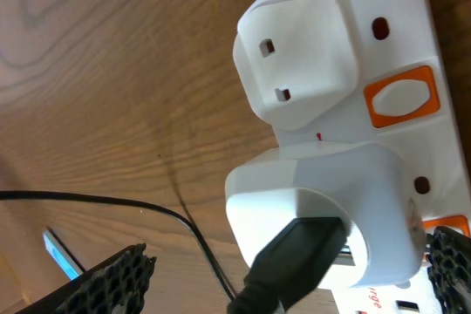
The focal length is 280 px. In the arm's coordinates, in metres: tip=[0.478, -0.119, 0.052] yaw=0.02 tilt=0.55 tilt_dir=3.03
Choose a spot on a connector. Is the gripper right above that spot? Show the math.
Connector: at (293, 262)
Going straight down, the gripper lands at: (340, 186)
Gap right in the image ≈ 0.016 m, ignoring height (the point only appears left of the landing spot because of the viewpoint)
Gap up in the image ≈ 0.021 m, ignoring height (the point only appears below the landing spot because of the viewpoint)
Image right, in the arm's axes = (cos(yaw), sin(yaw)) = (cos(0.02), sin(0.02)) = (1.000, 0.020)
Image up, in the arm's axes = (-sin(yaw), cos(yaw)) = (-0.020, 1.000)
Move = gap right × image right + gap up × image up = 0.016 × (1.000, 0.020) + 0.021 × (-0.020, 1.000) = (0.016, 0.021) m
New position = tip + move = (0.478, -0.119) + (0.016, 0.021) = (0.494, -0.098) m
Length of the move = √(0.016² + 0.021²) = 0.026 m
Lined up (within 0.02 m)? 0.026 ≥ 0.02, so no
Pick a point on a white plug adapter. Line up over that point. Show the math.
White plug adapter: at (295, 59)
Going straight down, the gripper lands at: (340, 186)
Gap right in the image ≈ -0.011 m
Gap up in the image ≈ 0.062 m
Image right, in the arm's axes = (cos(yaw), sin(yaw)) = (cos(0.02), sin(0.02)) = (1.000, 0.020)
Image up, in the arm's axes = (-sin(yaw), cos(yaw)) = (-0.020, 1.000)
Move = gap right × image right + gap up × image up = -0.011 × (1.000, 0.020) + 0.062 × (-0.020, 1.000) = (-0.012, 0.062) m
New position = tip + move = (0.478, -0.119) + (-0.012, 0.062) = (0.466, -0.057) m
Length of the move = √((-0.012)² + 0.062²) = 0.063 m
Lined up before moving (within 0.02 m)? 0.063 ≥ 0.02, so no
